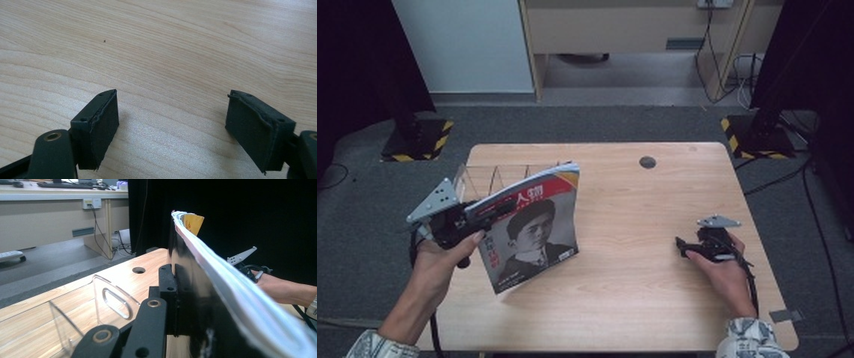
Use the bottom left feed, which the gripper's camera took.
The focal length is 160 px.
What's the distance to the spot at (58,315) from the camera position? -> approx. 0.8ft
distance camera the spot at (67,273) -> approx. 5.1ft
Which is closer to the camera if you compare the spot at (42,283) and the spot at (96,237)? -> the spot at (42,283)
